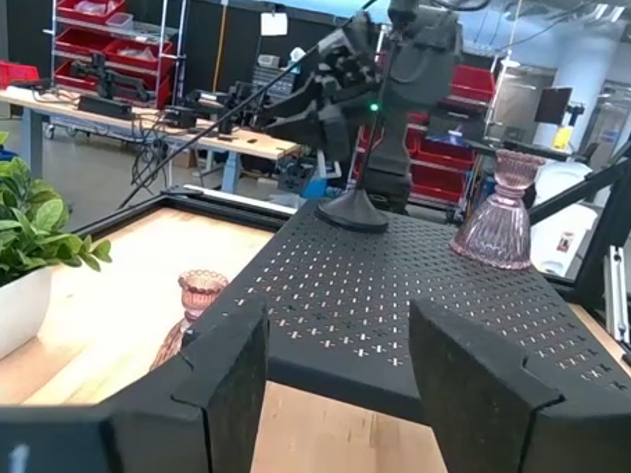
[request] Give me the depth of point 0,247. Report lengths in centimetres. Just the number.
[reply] 29.4
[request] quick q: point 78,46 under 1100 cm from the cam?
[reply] Yes
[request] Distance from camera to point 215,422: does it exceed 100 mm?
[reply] No
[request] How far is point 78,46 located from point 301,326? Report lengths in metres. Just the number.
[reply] 5.258
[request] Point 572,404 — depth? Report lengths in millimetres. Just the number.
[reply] 60
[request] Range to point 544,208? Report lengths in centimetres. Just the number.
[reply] 71.4
